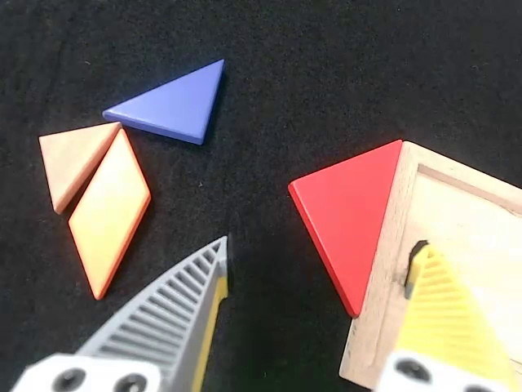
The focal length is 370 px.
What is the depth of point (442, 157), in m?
0.195
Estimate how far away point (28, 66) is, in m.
0.185
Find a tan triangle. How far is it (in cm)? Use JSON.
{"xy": [72, 155], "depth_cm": 16.6}
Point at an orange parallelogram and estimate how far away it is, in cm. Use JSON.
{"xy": [108, 207], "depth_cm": 16.1}
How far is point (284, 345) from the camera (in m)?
0.162
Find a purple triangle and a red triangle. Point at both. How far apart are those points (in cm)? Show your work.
Purple triangle: pixel (174, 107), depth ≈ 18.4 cm
Red triangle: pixel (347, 213), depth ≈ 17.5 cm
Gap across the image ≈ 9.8 cm
Depth gap = 18.4 − 17.5 = 0.9 cm
Straight-line distance = √(gap across the image² + depth gap²) = √(9.8² + 0.9²) = 9.8 cm
